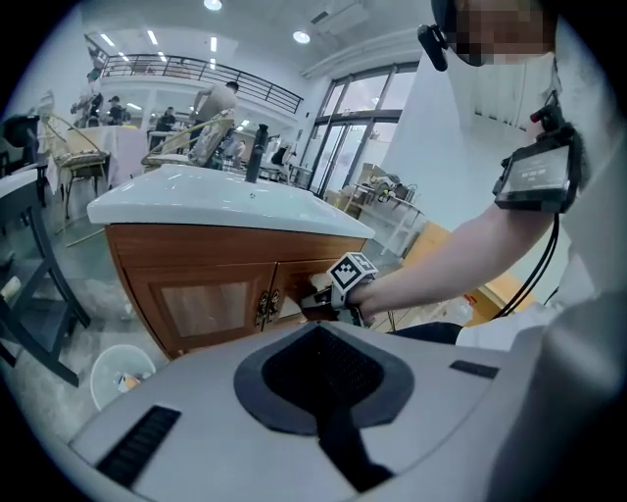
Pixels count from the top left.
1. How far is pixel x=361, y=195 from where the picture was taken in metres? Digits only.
2.51
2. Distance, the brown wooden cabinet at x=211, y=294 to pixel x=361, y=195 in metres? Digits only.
2.69
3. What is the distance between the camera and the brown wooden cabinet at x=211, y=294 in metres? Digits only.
0.25
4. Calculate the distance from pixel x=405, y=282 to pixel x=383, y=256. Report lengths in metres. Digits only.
1.97
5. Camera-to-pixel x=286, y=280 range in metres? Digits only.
0.35
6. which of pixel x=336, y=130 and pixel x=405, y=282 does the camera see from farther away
pixel x=336, y=130
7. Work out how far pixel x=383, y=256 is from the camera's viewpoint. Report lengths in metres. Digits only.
2.03
